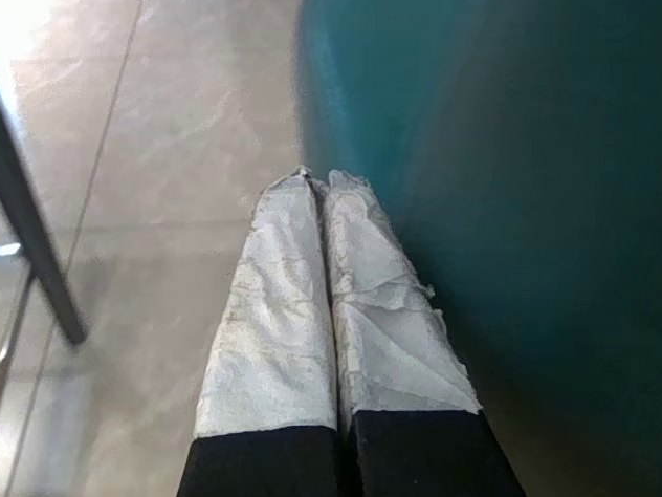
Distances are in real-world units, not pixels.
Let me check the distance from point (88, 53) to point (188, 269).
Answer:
A string stretched from point (88, 53) to point (188, 269) would measure 0.84 meters.
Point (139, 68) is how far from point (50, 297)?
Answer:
Point (50, 297) and point (139, 68) sit about 0.86 meters from each other.
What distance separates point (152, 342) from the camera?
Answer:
Along the camera's viewing axis, point (152, 342) is 0.99 meters out.
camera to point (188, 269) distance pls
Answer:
Point (188, 269) sits 1.10 meters from the camera.
